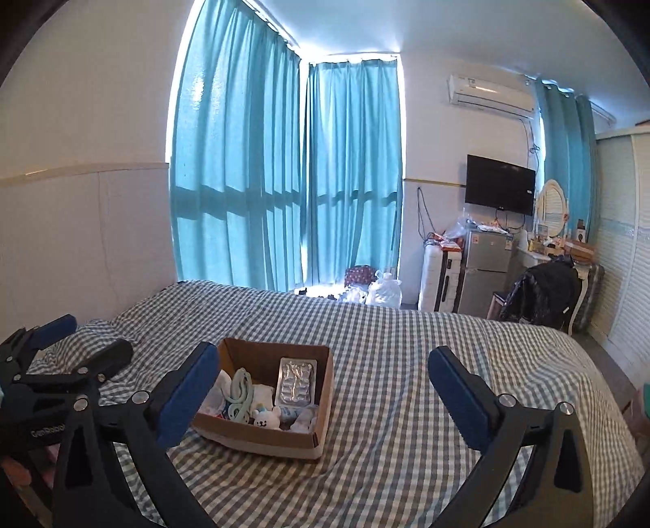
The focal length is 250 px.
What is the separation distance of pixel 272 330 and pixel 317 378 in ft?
0.752

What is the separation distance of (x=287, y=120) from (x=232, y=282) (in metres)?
1.381

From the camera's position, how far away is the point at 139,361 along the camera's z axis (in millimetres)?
494

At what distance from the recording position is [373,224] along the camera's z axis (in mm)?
2379

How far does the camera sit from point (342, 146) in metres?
2.191

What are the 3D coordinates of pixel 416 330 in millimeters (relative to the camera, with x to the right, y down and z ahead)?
(237, 146, 608)

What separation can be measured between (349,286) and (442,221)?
1.030m

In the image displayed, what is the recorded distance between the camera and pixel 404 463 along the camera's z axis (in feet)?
0.945

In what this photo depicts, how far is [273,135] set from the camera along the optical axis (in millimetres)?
1603

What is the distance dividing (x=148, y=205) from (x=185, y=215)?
28.7cm

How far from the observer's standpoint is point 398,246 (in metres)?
2.290

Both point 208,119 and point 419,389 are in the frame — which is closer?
point 419,389

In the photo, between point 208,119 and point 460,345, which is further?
point 208,119

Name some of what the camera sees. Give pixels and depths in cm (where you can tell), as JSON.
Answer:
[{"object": "white wardrobe", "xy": [626, 244]}, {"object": "small fridge", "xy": [488, 268], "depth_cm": 167.6}, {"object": "box", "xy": [260, 441], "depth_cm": 28.9}, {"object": "suitcase", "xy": [441, 280], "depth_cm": 178.5}, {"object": "bed", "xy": [406, 406], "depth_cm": 39.5}, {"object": "black jacket", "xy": [544, 293]}]

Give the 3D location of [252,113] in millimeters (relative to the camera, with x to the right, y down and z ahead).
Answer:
(-469, -1027, 1333)

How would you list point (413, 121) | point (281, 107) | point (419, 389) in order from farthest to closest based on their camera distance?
point (413, 121) → point (281, 107) → point (419, 389)

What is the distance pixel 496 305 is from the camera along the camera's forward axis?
4.603ft

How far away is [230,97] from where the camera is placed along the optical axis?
110.6 centimetres
